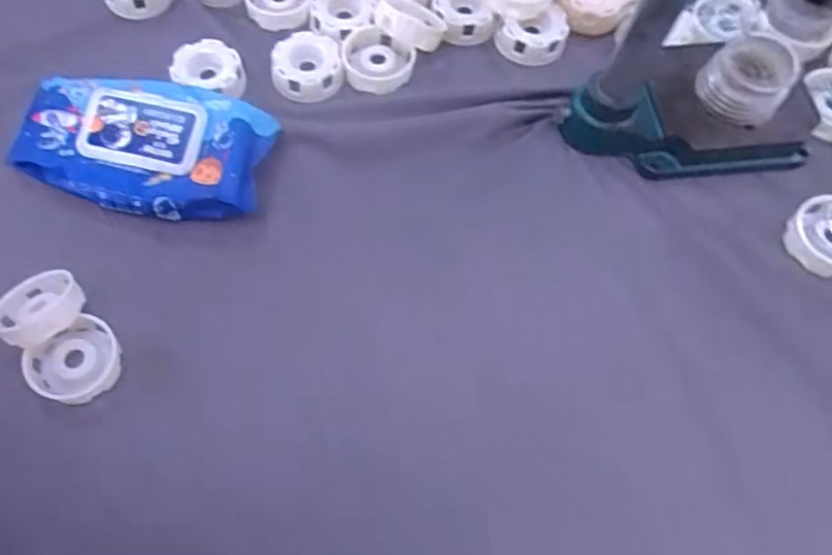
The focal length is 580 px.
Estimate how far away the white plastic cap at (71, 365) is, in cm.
41.7
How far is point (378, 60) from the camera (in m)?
0.51
